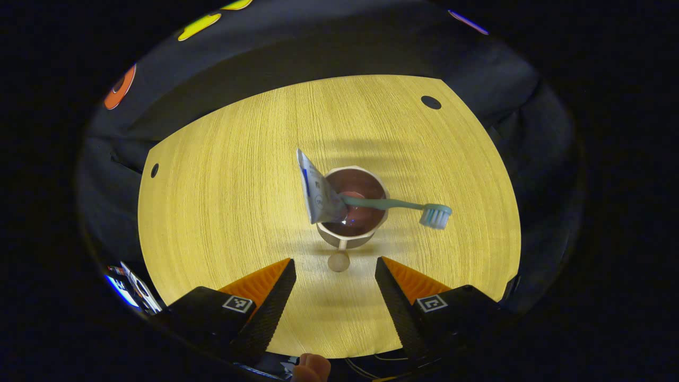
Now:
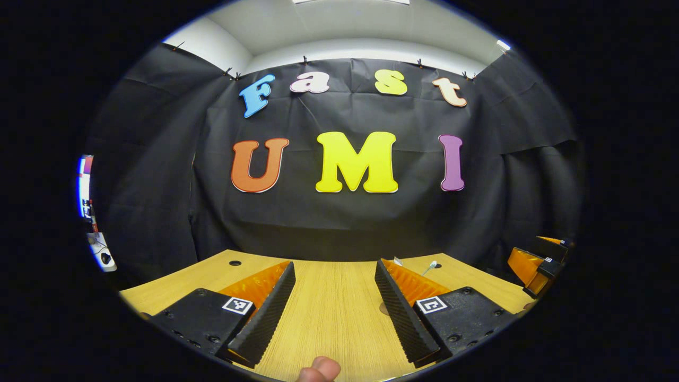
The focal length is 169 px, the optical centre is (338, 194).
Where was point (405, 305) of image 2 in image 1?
on the gripper
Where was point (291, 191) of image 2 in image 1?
hidden
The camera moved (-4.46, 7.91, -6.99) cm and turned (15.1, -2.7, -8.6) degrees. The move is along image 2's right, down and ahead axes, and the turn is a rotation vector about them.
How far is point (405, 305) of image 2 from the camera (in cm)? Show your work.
Same point in image 1: it moves with the camera, so can't triangulate
Depth ≈ 6.3 cm
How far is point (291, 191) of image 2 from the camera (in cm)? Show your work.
Same point in image 1: hidden, so can't triangulate
Depth ≈ 52.0 cm
